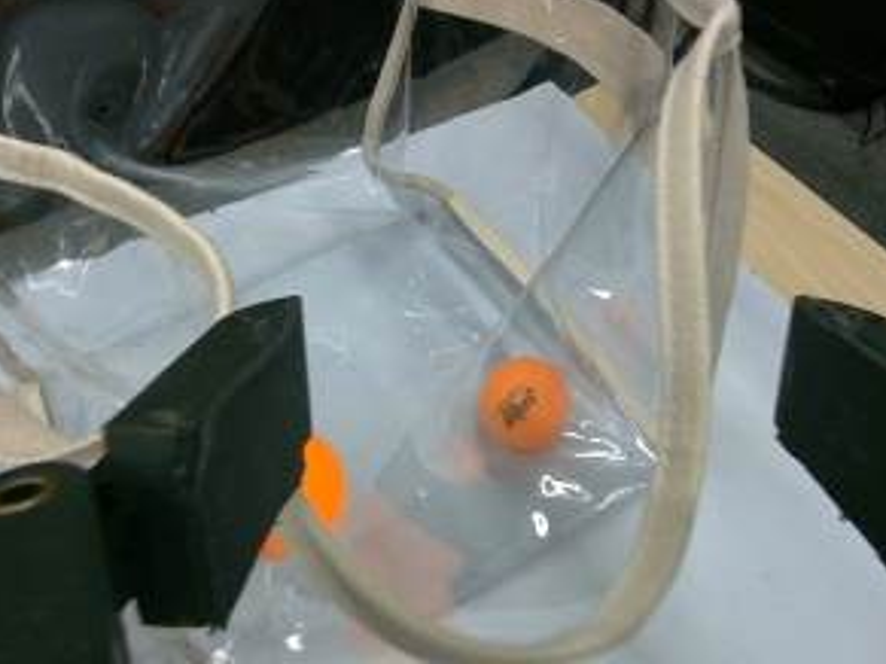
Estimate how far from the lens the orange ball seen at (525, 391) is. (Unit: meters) 0.279
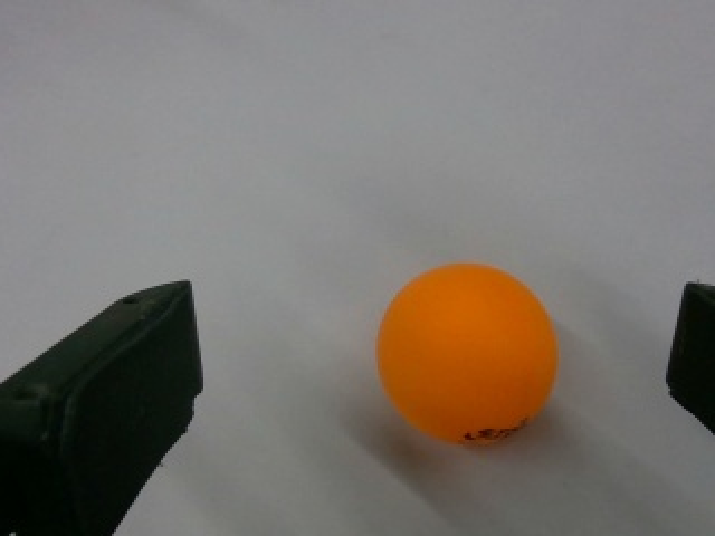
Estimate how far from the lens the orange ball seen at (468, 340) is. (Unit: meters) 0.092
